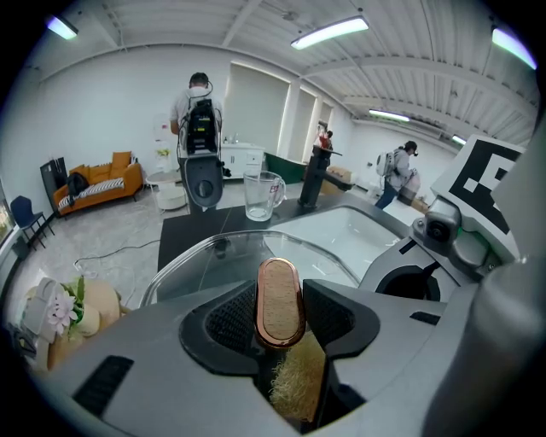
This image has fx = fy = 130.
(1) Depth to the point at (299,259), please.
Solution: approximately 0.22 meters
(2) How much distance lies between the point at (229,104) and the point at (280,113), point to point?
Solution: approximately 1.31 meters
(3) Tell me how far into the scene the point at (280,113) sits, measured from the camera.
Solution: approximately 2.71 meters
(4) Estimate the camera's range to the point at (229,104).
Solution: approximately 1.99 meters
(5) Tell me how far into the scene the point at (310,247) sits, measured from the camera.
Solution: approximately 0.23 meters
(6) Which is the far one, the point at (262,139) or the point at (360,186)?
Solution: the point at (360,186)
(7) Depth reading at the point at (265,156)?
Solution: approximately 2.77 meters
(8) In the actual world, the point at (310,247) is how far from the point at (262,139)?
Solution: approximately 3.30 meters
